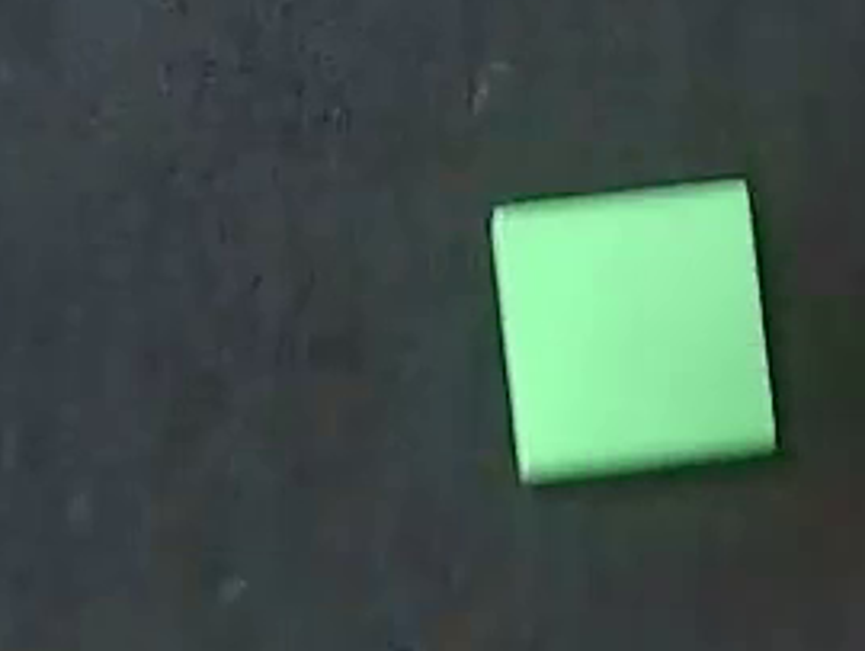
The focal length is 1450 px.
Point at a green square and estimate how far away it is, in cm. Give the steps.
Pixel: (632, 331)
Edges: (617, 192), (649, 472)
Apparent size = √((649 − 617)² + (472 − 192)²) = 282 px
Physical size ≈ 3.9 cm
Distance from the camera = focal length × physical size ÷ apparent size = 1450 × 3.9 ÷ 282 = 20.1 cm
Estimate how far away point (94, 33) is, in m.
0.201
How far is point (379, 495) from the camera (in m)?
0.201
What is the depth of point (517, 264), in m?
0.196
